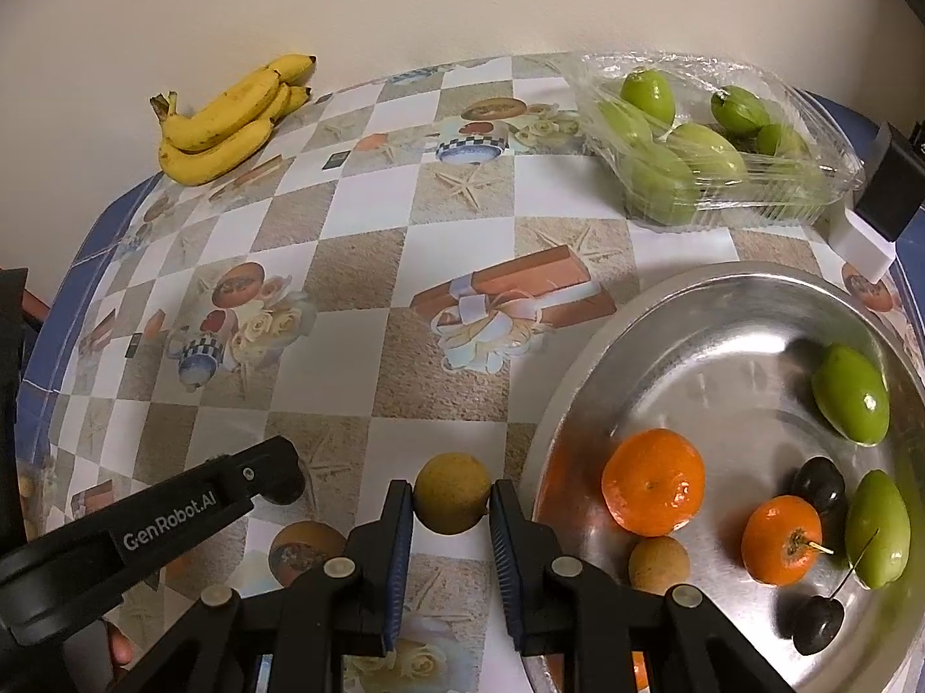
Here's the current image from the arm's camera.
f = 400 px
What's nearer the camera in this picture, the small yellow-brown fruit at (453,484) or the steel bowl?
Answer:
The small yellow-brown fruit
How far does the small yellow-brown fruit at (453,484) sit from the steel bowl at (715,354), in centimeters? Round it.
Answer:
Approx. 14 centimeters
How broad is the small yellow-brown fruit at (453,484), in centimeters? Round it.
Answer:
Approx. 2 centimeters
